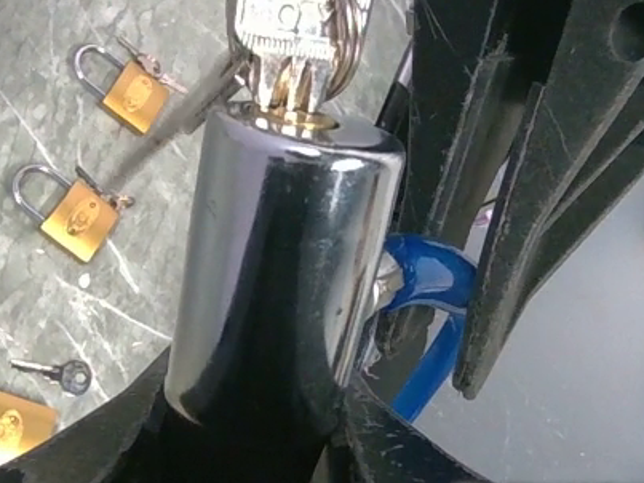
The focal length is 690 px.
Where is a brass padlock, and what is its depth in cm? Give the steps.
Position in the image: (77, 226)
Edges: (19, 170), (109, 232)
Apparent size = sqrt((109 - 19)^2 + (232 - 170)^2) = 109 px
Real size ≈ 5.8 cm
Depth = focal length * real size / apparent size = 690 * 5.8 / 109 = 36.7 cm
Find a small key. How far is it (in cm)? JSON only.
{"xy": [72, 373], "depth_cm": 37.1}
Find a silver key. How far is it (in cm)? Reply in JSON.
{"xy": [278, 8], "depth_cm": 9.4}
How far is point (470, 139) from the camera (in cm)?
13.7
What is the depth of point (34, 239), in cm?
37.3
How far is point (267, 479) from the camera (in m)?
0.108
